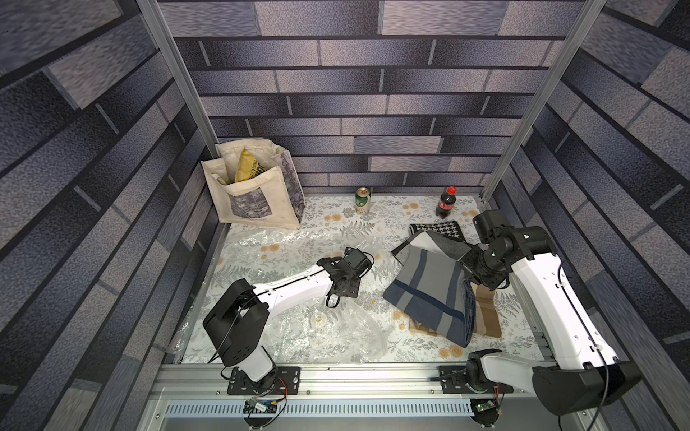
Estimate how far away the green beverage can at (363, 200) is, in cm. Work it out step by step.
True span ~ 11.5 cm
Edge pixels: (362, 213), (364, 186)
Span in pixels = sqrt((364 - 362)**2 + (213 - 186)**2) = 27 px
Focal length ~ 260 px
Distance from the camera = focal length * true span / span in pixels = 260 * 11.5 / 27 = 110.7 cm
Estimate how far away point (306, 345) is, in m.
0.82
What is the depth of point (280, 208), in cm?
103.5
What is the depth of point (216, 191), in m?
1.01
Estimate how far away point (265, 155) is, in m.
1.09
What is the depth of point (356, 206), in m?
1.12
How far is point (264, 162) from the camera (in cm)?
111.0
